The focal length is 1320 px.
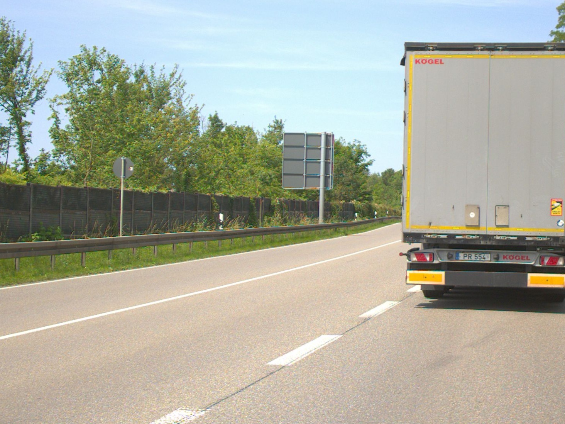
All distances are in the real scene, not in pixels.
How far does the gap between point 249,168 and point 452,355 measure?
2513 inches

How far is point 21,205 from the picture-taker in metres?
30.2

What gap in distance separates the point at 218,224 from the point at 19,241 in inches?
755

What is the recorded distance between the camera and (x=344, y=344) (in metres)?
14.8

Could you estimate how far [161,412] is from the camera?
982 cm

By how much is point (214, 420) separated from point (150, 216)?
30.8 metres

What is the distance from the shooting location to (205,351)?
1410cm

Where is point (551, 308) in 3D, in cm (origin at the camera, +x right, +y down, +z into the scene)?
(431, 154, 2115)

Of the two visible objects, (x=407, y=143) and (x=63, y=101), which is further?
(x=63, y=101)

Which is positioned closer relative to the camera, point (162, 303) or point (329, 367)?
point (329, 367)

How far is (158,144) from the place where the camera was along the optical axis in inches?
1769

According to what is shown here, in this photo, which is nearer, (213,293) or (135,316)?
(135,316)

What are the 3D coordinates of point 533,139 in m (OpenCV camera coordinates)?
(3.63, -1.04, 19.07)

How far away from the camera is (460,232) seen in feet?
63.2

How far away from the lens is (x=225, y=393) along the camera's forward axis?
10.8 metres

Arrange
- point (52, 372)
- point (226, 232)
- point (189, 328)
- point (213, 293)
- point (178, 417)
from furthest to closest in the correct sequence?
1. point (226, 232)
2. point (213, 293)
3. point (189, 328)
4. point (52, 372)
5. point (178, 417)

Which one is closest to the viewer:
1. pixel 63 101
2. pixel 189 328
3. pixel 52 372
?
pixel 52 372

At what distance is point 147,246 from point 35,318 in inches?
654

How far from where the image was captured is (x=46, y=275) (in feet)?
89.9

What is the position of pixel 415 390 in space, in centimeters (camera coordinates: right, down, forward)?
(113, 151, 1122)

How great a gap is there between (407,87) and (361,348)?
232 inches

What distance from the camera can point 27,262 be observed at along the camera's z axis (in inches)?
1068

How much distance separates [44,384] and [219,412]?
2.14 metres
